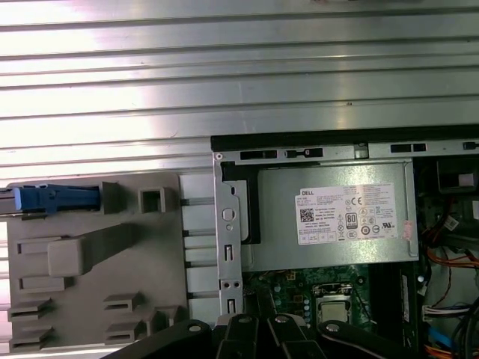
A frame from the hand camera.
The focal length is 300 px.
Prompt: Whats the length of the white sticker at x=345, y=213
(in metres)
Response: 0.077 m

Prompt: teleop here, will the white sticker at x=345, y=213 fit between the pads at 0.064 m open?
Response: yes

Prompt: Range to the white sticker at x=345, y=213, in metres?
Response: 0.225 m

